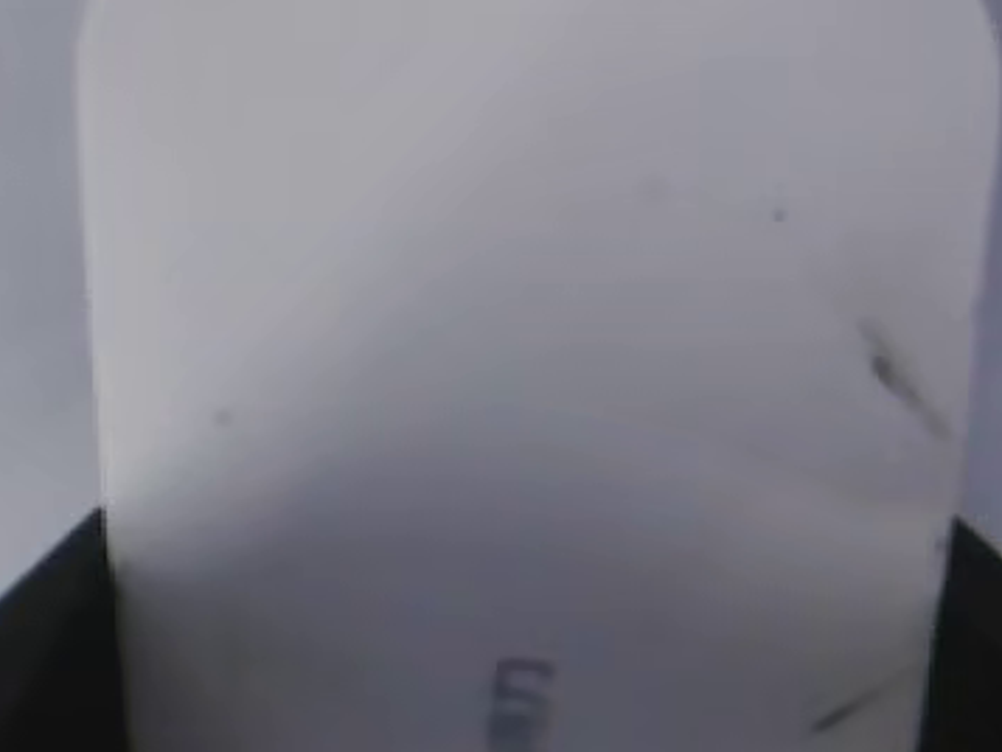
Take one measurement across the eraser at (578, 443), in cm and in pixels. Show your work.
Physical size ≈ 6.1 cm
Endpoints: (99, 443), (964, 443)
Apparent size = 964 - 99 = 865 px
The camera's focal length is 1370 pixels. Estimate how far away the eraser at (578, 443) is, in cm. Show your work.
Distance from the camera = focal length * physical size / apparent size = 1370 * 6.1 / 865 = 9.7 cm
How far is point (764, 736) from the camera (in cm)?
10.2
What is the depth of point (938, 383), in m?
0.09
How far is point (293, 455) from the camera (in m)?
0.10
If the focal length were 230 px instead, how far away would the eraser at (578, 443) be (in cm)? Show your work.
Distance from the camera = focal length * physical size / apparent size = 230 * 6.1 / 865 = 1.6 cm
